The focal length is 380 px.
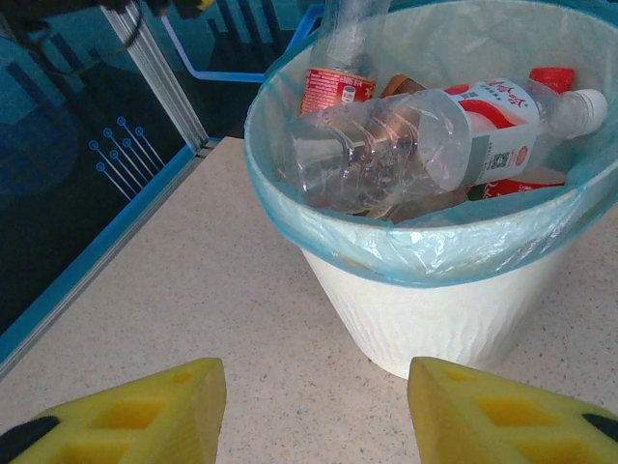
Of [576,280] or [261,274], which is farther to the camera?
[261,274]

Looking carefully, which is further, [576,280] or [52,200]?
[52,200]

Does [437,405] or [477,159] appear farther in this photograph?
[477,159]

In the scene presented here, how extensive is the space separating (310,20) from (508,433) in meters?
0.57

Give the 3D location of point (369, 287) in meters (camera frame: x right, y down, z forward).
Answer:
(0.040, 0.035, 0.258)

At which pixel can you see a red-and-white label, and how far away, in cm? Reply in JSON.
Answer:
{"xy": [503, 122], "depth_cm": 23.1}

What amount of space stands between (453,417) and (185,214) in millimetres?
703

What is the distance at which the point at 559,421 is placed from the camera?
0.199 feet

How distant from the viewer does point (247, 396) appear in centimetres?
46.4

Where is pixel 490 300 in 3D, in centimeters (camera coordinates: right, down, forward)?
(11.8, 4.2, 24.7)

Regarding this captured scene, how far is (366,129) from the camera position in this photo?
237 millimetres

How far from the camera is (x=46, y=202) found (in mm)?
667

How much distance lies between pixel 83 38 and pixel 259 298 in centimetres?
54.9

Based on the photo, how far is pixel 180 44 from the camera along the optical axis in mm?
697

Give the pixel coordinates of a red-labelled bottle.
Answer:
[339, 81]

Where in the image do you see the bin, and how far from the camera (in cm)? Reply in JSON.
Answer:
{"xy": [455, 301], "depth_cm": 24.3}

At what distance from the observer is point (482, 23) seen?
0.33m

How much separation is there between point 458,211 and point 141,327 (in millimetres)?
532

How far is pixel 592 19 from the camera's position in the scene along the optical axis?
0.866ft

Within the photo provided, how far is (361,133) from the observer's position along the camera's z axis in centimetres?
23.6
